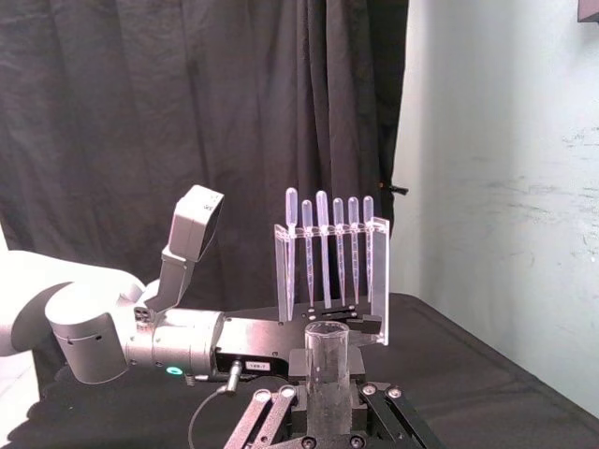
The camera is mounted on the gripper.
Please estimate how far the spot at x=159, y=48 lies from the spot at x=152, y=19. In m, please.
0.082 m
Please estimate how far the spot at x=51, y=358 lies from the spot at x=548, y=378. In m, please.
1.242 m
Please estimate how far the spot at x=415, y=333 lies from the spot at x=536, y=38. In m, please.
0.639 m
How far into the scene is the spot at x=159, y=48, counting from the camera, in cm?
109.4 cm
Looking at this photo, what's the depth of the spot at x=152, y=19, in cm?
107.9 cm
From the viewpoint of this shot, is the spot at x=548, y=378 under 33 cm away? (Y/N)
N
